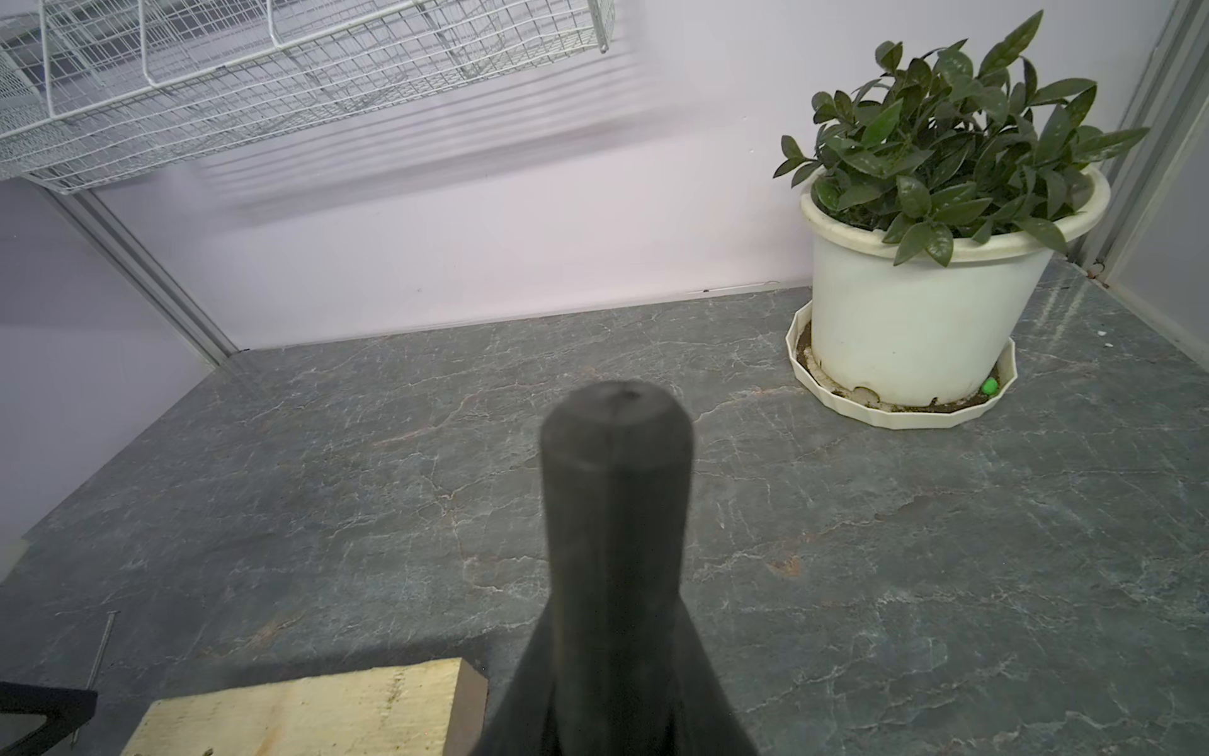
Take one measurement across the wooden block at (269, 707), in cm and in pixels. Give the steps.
Real size ≈ 20.6 cm
Opposite edges: (150, 707), (484, 707)
Apparent size = 484 - 150 = 334 px
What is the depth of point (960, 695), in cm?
21.2
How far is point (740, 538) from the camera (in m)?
0.293
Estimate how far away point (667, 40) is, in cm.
40.4
